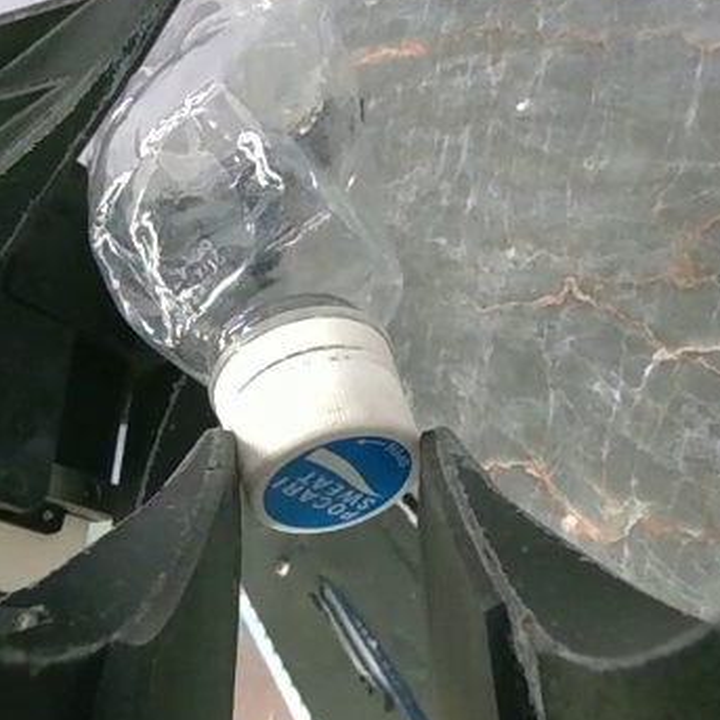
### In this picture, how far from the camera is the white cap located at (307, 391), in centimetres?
13.7cm.

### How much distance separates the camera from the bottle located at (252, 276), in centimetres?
15.4cm.

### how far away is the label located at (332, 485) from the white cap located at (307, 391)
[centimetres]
1.5cm.

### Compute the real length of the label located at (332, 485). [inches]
0.9in.

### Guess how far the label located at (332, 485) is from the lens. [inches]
5.5in.

